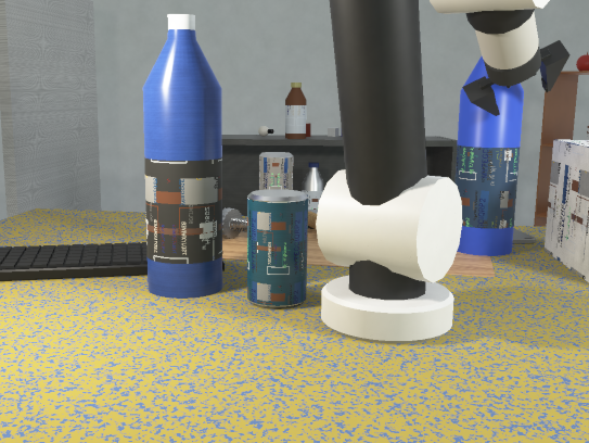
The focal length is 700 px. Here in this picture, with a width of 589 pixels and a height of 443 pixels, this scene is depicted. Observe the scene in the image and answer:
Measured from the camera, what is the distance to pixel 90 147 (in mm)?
2201

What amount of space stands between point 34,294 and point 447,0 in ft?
1.843

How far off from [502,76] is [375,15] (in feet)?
1.111

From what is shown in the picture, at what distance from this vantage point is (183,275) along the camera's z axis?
782 millimetres

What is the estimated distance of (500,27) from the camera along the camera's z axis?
78.7cm

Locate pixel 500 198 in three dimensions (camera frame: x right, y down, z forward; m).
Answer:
(0.292, -0.033, 1.000)

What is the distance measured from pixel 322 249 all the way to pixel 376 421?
23.3 centimetres

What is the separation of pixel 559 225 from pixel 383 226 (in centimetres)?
45.3

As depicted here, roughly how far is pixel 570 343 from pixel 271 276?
300 mm

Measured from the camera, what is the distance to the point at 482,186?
0.998 meters

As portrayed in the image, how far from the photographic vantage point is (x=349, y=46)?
610 mm

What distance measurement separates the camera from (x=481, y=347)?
65.0cm

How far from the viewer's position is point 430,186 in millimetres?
644

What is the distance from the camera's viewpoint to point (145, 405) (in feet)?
1.703

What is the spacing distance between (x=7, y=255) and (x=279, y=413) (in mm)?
549

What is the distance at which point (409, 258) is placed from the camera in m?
0.640

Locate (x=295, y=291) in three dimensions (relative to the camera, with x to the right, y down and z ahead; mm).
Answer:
(1, 75, 754)

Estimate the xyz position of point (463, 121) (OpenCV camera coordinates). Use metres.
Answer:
(0.242, -0.143, 1.007)
